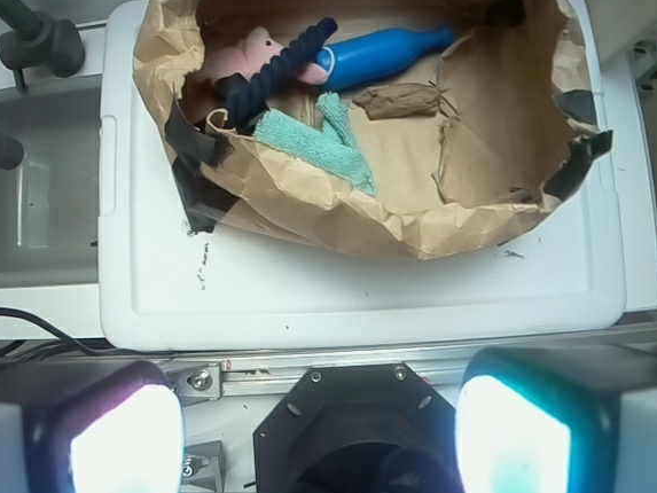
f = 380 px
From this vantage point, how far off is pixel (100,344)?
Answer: Estimated at 12.1 in.
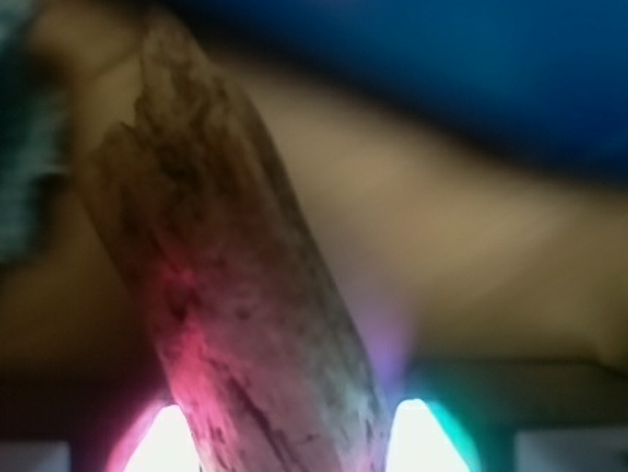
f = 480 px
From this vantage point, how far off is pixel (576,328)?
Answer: Estimated at 2.7 in.
